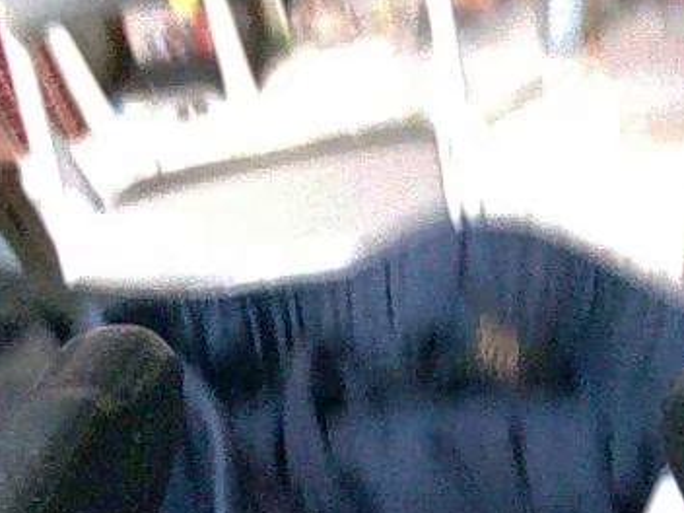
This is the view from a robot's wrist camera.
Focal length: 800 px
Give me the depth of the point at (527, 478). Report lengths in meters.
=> 0.200 m.
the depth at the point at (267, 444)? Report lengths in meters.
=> 0.213 m.
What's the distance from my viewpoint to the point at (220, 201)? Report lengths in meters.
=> 0.854 m.
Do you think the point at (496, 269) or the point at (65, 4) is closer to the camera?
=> The point at (496, 269).
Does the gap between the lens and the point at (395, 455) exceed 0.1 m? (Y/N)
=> Y.
